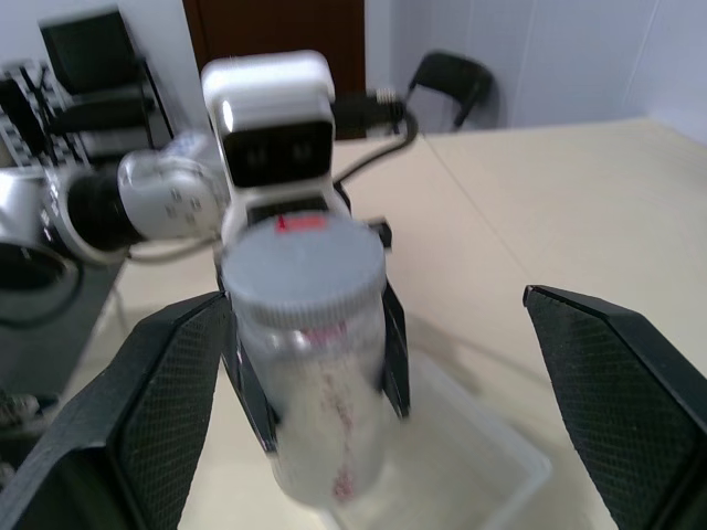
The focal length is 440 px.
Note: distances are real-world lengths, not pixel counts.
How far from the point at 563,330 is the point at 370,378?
0.07m

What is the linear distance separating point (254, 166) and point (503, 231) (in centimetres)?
39.0

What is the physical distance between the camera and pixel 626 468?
0.07 m

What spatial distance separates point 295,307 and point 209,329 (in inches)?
0.94

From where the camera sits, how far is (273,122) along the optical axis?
0.511 feet

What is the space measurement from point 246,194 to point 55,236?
169mm

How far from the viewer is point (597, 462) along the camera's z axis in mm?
76

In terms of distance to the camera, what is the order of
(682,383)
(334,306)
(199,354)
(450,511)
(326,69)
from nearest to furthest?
(682,383)
(199,354)
(334,306)
(326,69)
(450,511)

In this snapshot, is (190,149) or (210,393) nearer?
(210,393)

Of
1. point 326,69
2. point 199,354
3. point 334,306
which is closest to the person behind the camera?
point 199,354

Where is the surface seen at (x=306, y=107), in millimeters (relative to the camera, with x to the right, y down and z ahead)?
(-15, -57, 157)

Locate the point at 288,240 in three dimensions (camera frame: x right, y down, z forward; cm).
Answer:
(-1.7, -0.7, 12.9)

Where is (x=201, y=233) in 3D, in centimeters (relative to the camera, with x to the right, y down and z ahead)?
(-9.6, -2.0, 28.7)

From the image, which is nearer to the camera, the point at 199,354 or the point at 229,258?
the point at 199,354

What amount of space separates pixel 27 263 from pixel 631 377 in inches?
12.92

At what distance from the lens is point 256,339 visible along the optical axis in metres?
0.12

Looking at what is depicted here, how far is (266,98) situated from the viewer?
15.5 centimetres

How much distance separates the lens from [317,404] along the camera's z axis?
0.13 metres

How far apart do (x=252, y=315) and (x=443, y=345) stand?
0.28 meters

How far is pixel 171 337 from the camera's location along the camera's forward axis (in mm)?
72

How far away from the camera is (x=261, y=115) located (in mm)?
154

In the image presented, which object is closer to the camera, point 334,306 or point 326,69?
point 334,306

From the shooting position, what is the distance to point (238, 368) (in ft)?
0.47
